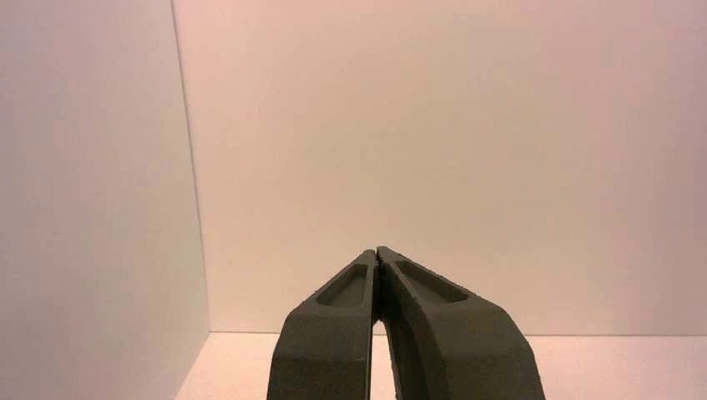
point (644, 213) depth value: 51 cm
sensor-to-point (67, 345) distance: 32 cm
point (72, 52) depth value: 32 cm
